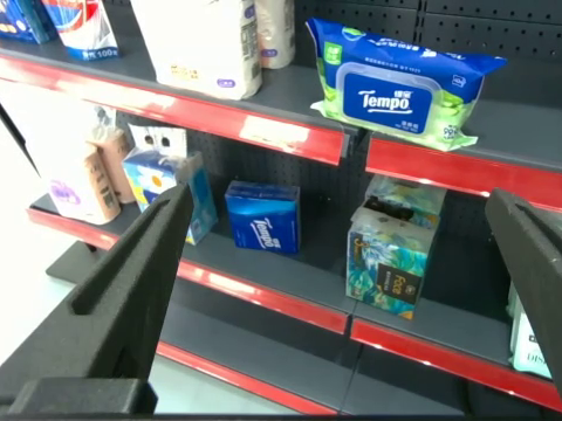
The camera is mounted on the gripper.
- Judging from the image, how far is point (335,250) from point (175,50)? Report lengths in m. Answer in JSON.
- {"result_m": 0.527}
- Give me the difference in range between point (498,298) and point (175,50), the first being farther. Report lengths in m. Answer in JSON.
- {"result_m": 0.203}
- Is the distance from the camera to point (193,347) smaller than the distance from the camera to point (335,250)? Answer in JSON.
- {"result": false}
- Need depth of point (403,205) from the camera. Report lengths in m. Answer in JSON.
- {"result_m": 0.643}
